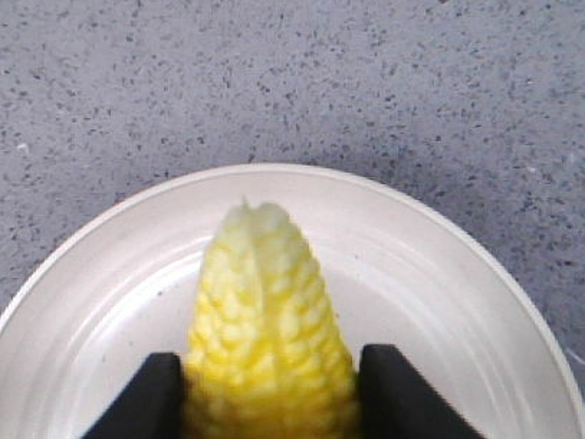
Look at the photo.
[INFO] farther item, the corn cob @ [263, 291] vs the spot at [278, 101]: spot at [278, 101]
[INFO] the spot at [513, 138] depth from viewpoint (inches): 10.7
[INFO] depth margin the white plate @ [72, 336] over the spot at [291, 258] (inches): 5.0
